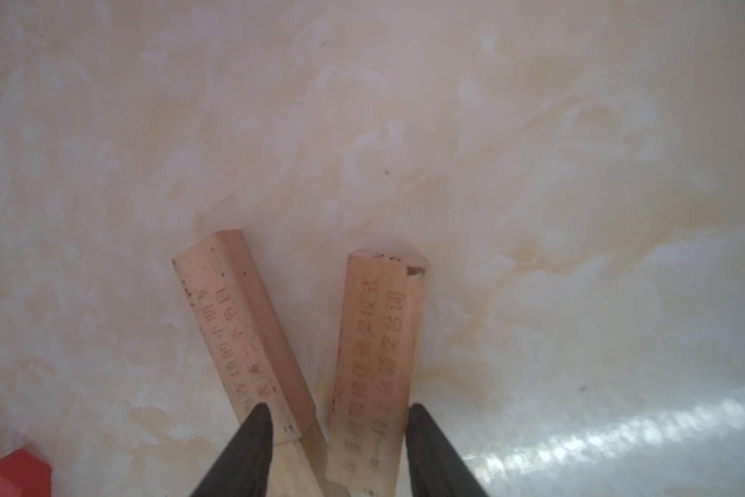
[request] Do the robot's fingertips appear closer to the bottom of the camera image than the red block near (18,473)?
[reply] no
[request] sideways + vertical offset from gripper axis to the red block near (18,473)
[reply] 0.184 meters left; 0.099 meters down
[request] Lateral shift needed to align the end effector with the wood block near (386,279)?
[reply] 0.013 meters right
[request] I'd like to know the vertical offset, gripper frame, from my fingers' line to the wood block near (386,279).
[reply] 0.041 meters up
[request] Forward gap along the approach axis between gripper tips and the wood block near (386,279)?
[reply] about 0.011 meters
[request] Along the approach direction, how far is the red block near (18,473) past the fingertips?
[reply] about 0.038 meters
